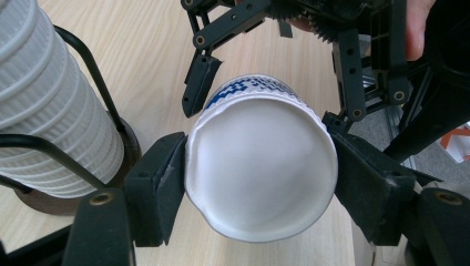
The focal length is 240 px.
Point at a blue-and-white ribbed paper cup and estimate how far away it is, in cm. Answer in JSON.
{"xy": [259, 181], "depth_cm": 8.7}
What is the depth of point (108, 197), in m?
0.064
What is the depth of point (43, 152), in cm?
12.5
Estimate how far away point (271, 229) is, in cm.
8.9
